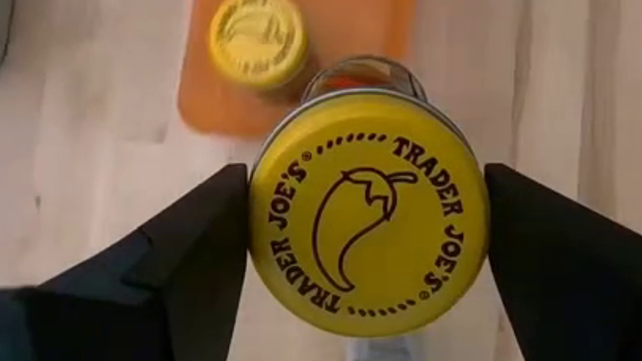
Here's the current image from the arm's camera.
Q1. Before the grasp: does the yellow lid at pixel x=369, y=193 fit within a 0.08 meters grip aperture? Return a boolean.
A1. True

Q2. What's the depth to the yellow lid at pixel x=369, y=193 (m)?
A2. Approx. 0.10 meters.

